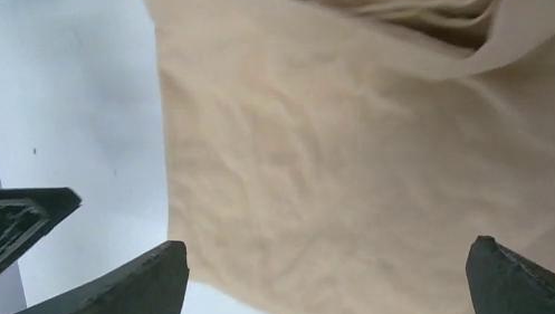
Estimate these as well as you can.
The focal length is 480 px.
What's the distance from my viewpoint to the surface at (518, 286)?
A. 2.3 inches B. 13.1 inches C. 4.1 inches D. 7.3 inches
C.

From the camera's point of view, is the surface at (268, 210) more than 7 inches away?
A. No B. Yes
B.

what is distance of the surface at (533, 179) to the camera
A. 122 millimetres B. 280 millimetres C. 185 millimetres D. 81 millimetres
C.

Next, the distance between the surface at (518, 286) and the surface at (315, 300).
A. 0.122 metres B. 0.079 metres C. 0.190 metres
C.

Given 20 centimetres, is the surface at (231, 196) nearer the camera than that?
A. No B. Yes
A.

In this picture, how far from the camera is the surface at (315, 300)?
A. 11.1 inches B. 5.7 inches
A.

